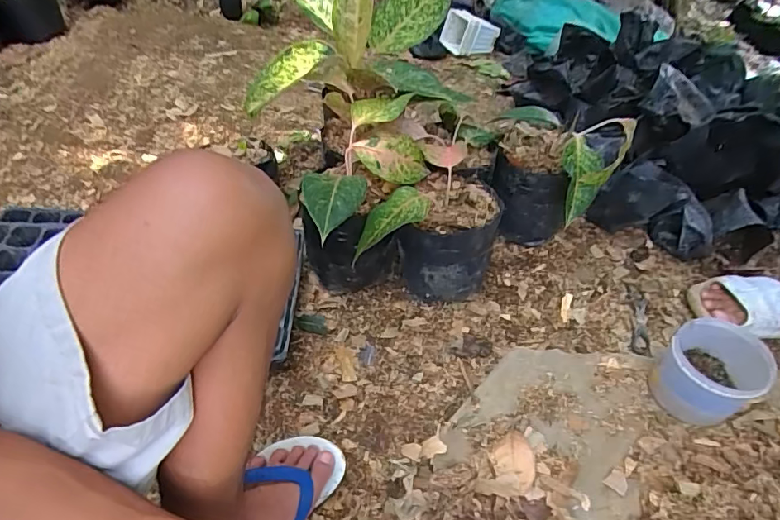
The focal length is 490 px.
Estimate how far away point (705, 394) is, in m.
0.640
